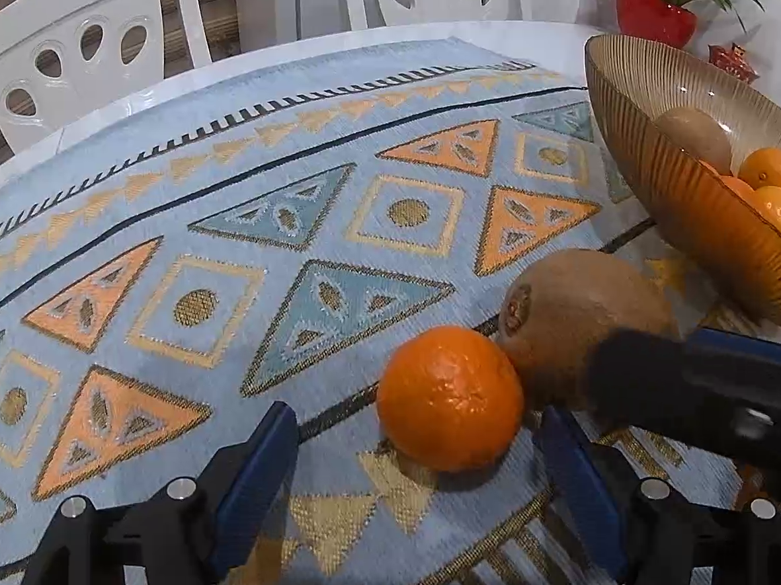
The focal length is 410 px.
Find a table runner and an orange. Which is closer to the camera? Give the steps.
Table runner: pixel (246, 245), depth ≈ 16.0 cm
Orange: pixel (448, 394), depth ≈ 9.5 cm
Depths: 9.5 < 16.0
Closer to the camera: orange
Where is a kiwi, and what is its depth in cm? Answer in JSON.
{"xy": [573, 295], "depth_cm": 10.4}
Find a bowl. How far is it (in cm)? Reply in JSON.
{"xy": [635, 78], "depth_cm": 23.2}
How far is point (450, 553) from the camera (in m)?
0.10
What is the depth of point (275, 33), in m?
0.83
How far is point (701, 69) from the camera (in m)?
0.24
